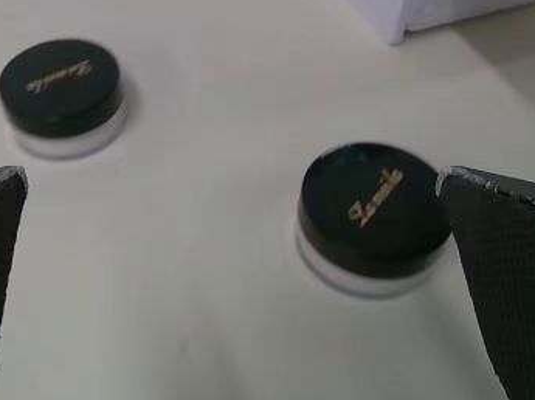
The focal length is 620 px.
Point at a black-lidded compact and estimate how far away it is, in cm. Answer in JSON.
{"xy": [371, 219], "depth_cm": 20.3}
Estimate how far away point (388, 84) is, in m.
0.284
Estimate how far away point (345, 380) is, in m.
0.191
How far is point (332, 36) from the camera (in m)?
0.311
